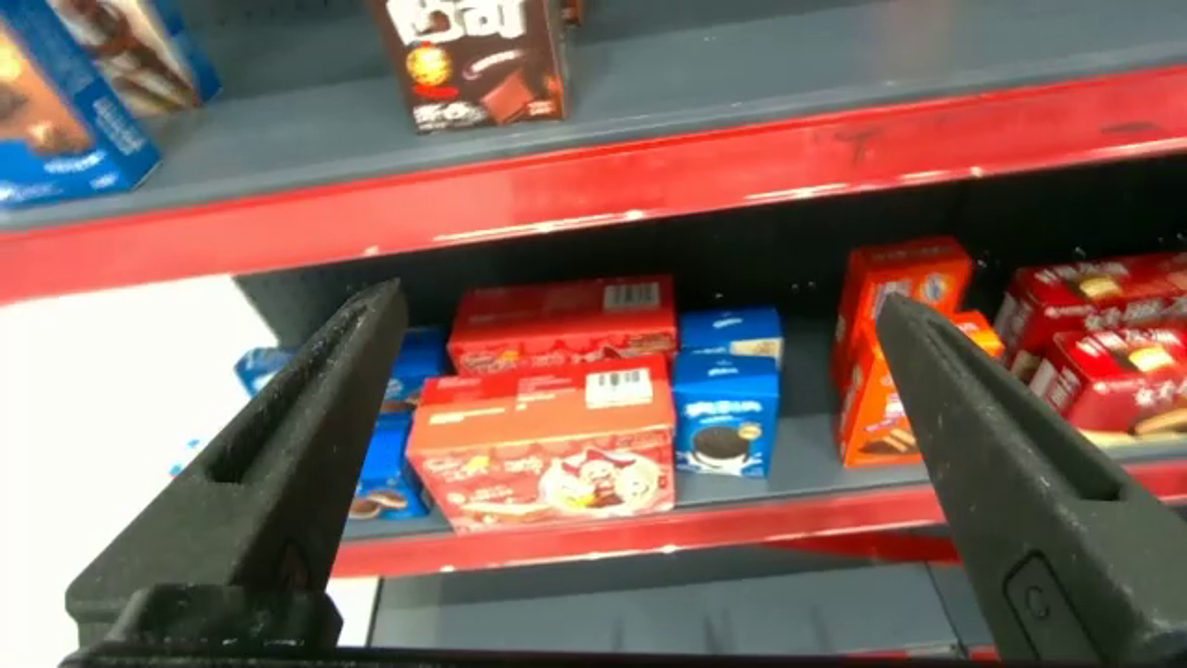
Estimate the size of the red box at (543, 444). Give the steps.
Actual size ≈ 22.0 cm
Edges: (410, 458), (673, 432)
Size in the image = √((673 − 410)² + (458 − 432)²) = 264 px
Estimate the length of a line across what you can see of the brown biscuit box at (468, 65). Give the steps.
Actual size ≈ 8.7 cm
Edges: (395, 65), (564, 65)
Size in the image = 564 − 395 = 169 px
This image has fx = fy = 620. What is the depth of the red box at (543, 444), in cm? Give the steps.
Distance from the camera = focal length × actual size / size in the image = 620 × 22.0 / 264 = 51.7 cm
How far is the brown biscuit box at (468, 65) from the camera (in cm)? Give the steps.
Distance from the camera = focal length × actual size / size in the image = 620 × 8.7 / 169 = 31.9 cm
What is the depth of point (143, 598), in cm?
6.1
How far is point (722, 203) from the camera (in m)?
0.32
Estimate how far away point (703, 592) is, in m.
0.92
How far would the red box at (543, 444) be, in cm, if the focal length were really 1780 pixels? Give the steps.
Distance from the camera = focal length × actual size / size in the image = 1780 × 22.0 / 264 = 148.3 cm
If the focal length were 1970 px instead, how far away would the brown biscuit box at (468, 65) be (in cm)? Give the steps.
Distance from the camera = focal length × actual size / size in the image = 1970 × 8.7 / 169 = 101.4 cm
